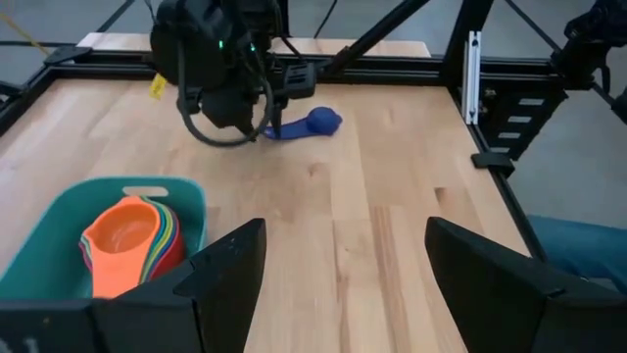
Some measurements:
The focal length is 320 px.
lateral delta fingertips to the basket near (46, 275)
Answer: Left 0.253 m
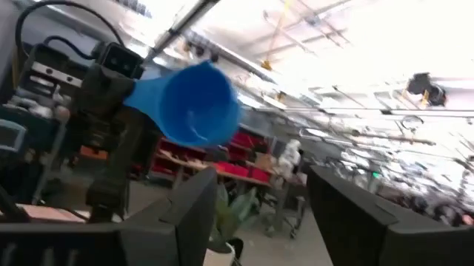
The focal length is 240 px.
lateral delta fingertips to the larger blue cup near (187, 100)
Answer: Left 0.060 m
